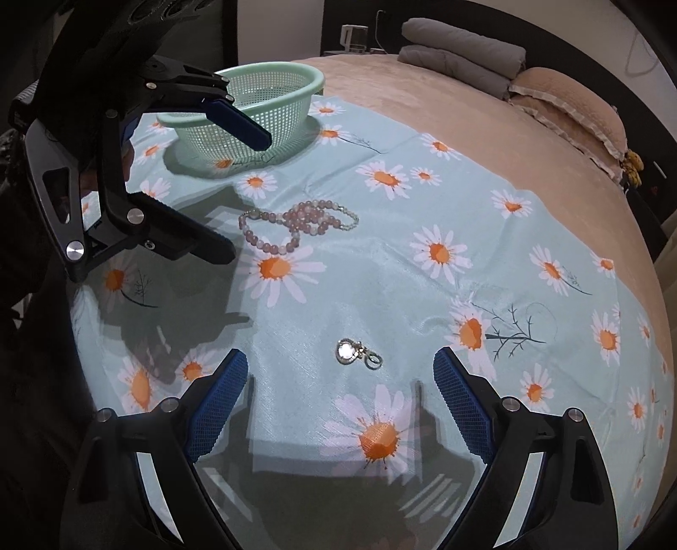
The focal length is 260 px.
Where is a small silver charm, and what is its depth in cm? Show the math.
Location: (358, 353)
Endpoints: (336, 350), (381, 358)
Size in the image = √((381 - 336)² + (358 - 350)²) = 46 px
Actual size ≈ 2.8 cm
Distance from the camera = focal length × actual size / size in the image = 260 × 2.8 / 46 = 15.8 cm
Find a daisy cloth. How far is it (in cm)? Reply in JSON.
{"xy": [381, 261], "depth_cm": 19.3}
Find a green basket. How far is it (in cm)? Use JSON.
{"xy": [253, 110], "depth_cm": 18.9}
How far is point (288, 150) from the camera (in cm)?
26.8
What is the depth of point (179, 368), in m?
0.132
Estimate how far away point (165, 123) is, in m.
0.187
